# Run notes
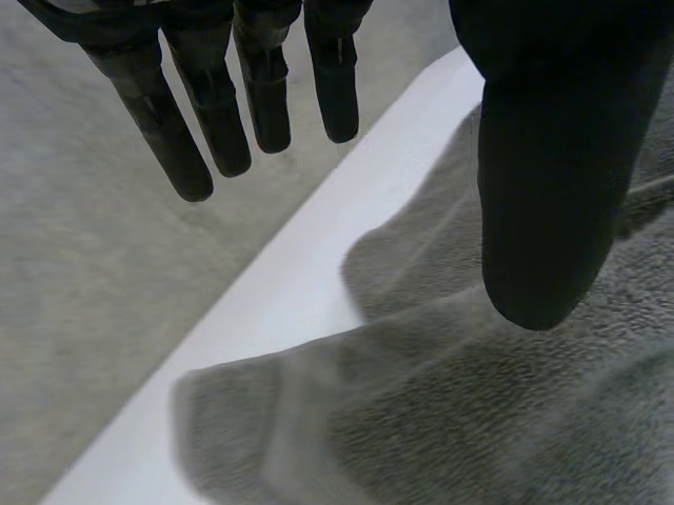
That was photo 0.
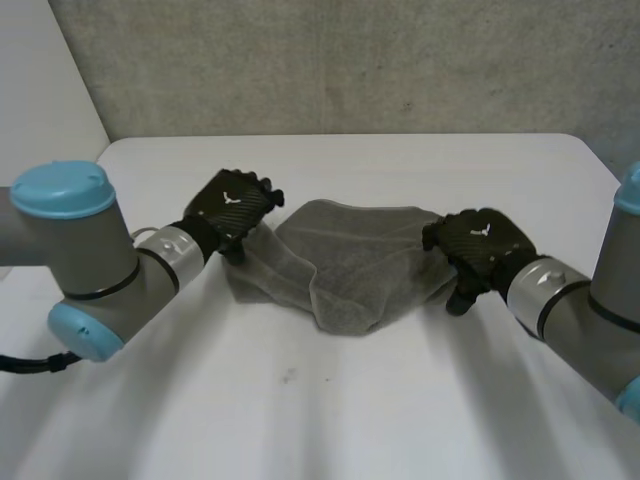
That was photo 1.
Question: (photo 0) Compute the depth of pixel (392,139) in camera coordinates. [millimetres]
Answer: 659 millimetres.

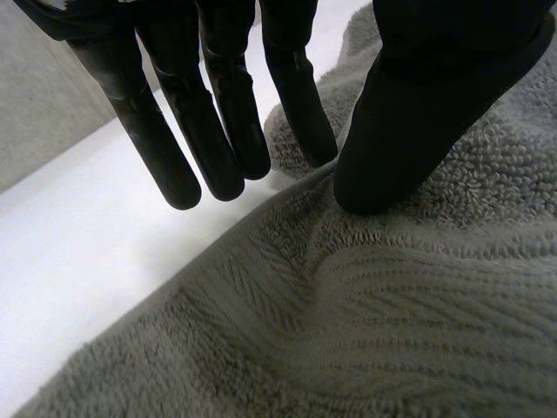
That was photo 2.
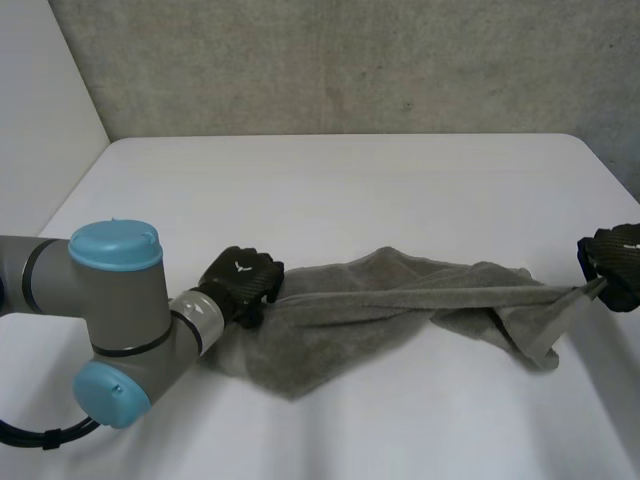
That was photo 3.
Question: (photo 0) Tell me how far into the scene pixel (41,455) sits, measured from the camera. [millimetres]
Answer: 480 millimetres.

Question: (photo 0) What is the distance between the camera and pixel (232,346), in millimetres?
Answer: 451 millimetres.

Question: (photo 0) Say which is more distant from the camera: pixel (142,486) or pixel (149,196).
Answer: Pixel (149,196).

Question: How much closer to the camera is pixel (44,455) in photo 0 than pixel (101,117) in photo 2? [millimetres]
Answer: 107 millimetres.

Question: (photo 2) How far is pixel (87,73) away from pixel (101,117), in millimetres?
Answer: 72 millimetres.

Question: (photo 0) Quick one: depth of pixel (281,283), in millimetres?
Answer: 493 millimetres.

